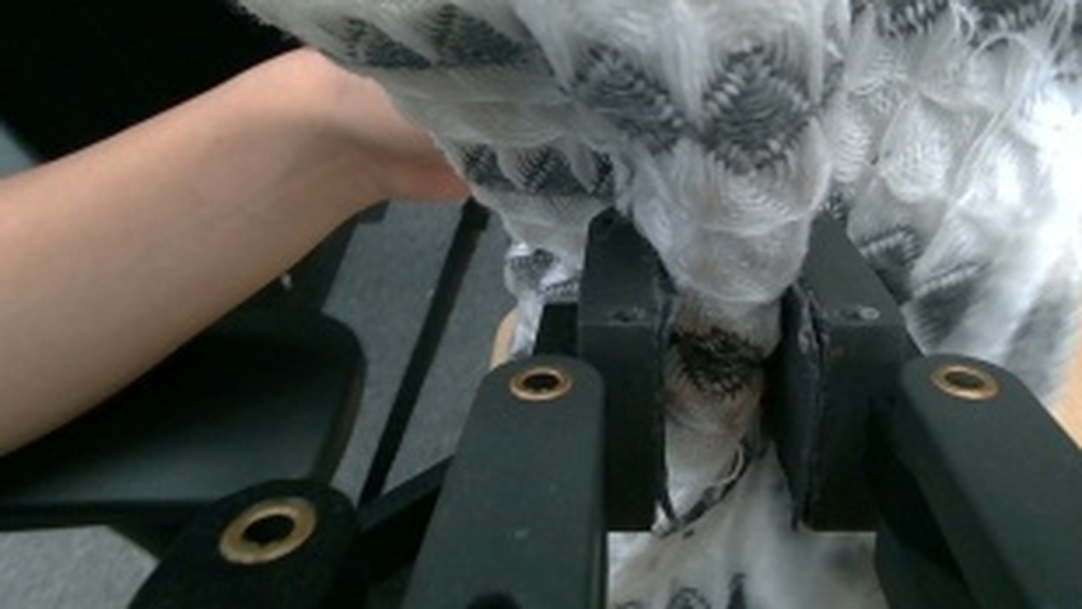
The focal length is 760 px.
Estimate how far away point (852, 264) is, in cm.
8.4
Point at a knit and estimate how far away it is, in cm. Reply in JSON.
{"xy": [747, 15], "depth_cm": 6.3}
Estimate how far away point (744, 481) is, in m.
0.09
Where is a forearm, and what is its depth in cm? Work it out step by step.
Position in the image: (117, 278)
Opposite edges: (90, 148), (187, 342)
Size in pixels = √((187 − 90)² + (342 − 148)²) = 217 px
Real size ≈ 7.4 cm
Depth = focal length × real size / size in pixels = 760 × 7.4 / 217 = 25.9 cm
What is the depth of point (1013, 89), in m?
0.09
